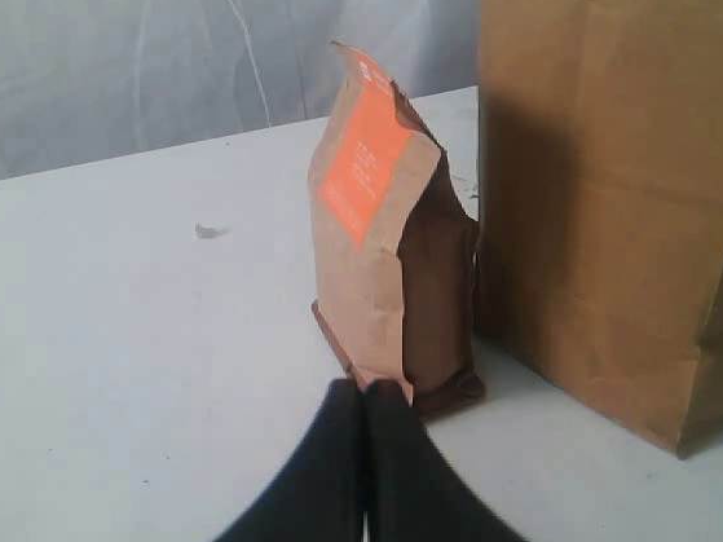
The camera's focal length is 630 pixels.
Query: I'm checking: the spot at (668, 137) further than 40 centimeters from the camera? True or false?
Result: False
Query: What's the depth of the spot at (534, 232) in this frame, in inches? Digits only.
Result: 12.0
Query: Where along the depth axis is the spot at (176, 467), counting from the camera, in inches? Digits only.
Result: 13.1
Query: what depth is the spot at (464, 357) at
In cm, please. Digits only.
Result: 33.9
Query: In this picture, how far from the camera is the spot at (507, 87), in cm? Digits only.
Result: 28.0
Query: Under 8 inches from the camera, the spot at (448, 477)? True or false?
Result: True
